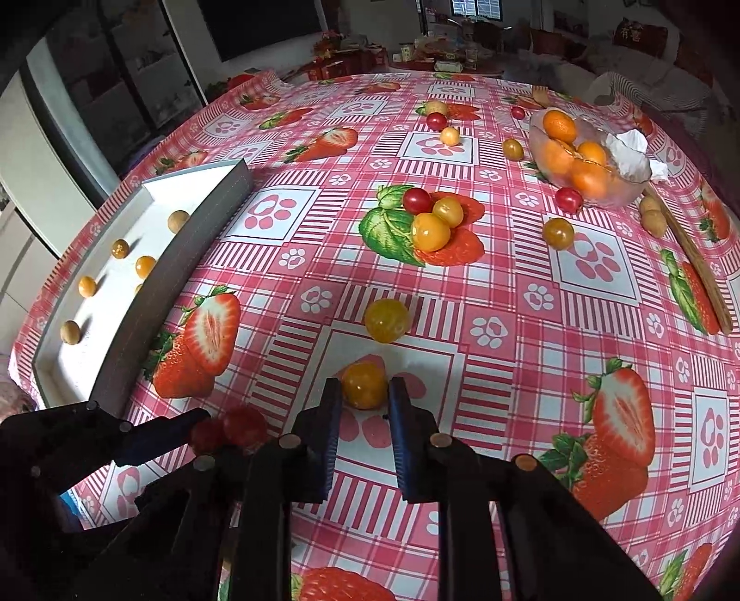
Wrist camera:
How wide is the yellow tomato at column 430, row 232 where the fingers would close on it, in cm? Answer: 2.3 centimetres.
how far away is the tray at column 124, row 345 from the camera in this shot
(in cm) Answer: 14.4 centimetres.
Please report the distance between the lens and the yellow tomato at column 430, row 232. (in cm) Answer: 15.3 centimetres.
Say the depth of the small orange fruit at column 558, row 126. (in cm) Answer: 16.6 centimetres.
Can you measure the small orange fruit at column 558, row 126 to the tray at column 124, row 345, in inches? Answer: 15.4 inches.
